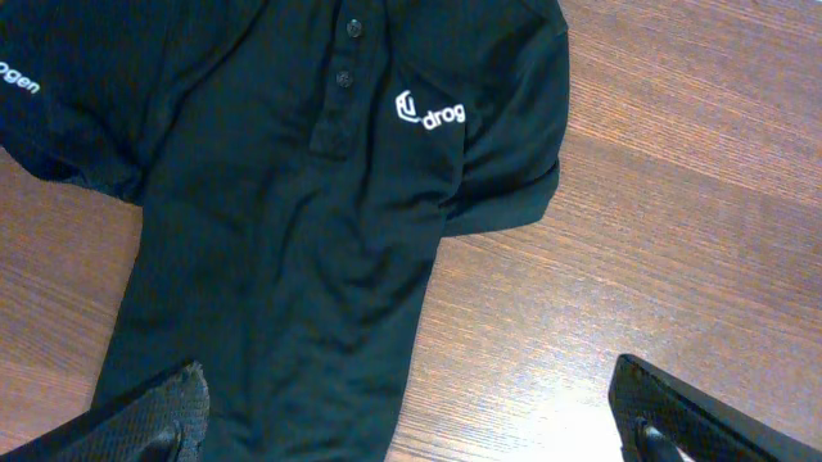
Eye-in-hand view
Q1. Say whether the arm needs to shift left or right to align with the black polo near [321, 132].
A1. Left.

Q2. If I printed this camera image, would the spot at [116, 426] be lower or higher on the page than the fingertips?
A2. Lower.

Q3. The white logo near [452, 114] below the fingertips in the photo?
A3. No.

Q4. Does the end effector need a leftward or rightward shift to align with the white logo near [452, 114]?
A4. Right.

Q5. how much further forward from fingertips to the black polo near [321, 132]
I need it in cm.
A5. 21.2 cm.

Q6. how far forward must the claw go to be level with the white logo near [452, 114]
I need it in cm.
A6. 21.9 cm.

